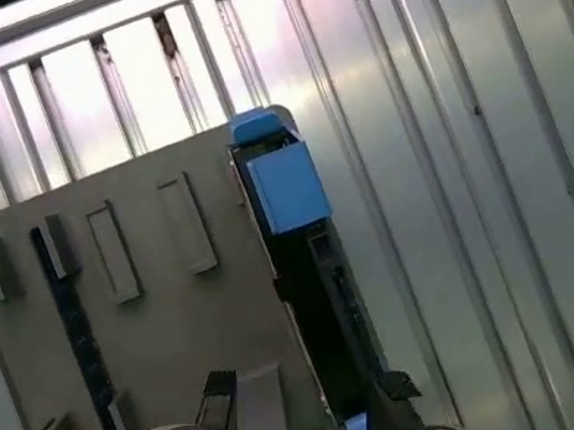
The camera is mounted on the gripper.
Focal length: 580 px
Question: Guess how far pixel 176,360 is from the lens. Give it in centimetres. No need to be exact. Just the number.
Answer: 35

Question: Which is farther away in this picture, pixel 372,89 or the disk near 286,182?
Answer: pixel 372,89

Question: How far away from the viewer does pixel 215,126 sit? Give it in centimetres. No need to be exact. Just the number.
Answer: 35

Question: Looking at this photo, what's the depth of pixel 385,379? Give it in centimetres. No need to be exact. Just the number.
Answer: 16

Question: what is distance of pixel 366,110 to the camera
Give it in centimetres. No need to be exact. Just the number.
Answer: 36

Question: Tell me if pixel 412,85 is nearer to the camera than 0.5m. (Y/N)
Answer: Y

